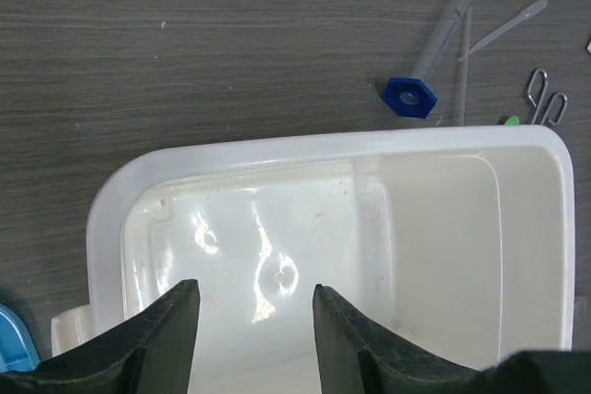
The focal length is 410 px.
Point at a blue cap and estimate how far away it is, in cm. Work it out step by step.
Location: (408, 95)
Endpoints: (390, 78), (427, 115)
Size in pixels = √((427 − 390)² + (115 − 78)²) = 52 px
Real size ≈ 5.6 cm
Depth = focal length × real size / size in pixels = 410 × 5.6 / 52 = 44.2 cm
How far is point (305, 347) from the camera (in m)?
0.430
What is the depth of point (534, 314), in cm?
32.3
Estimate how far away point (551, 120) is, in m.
0.528
